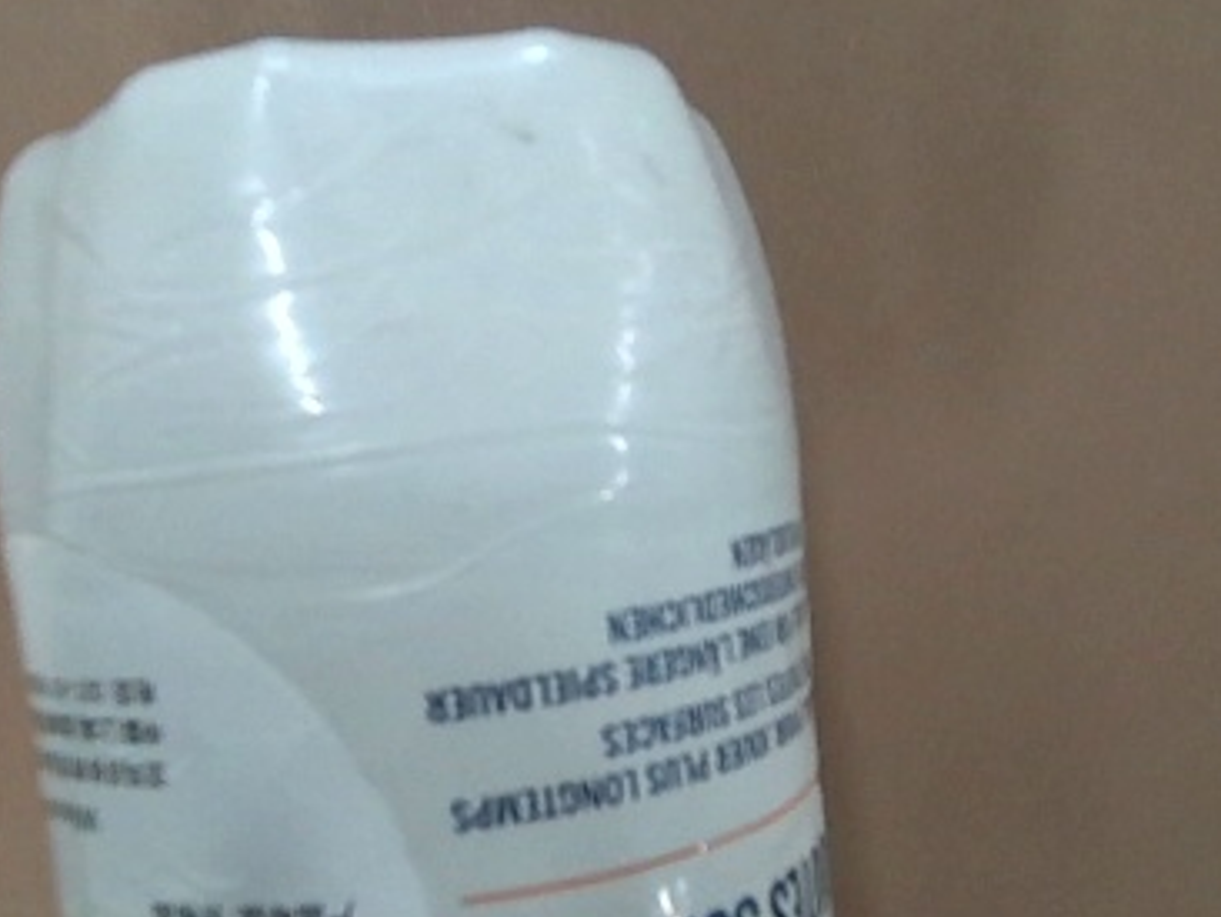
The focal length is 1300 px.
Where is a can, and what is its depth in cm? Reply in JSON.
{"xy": [412, 675], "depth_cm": 9.4}
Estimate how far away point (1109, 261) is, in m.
0.237
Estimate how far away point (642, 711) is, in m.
0.099
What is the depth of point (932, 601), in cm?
24.6
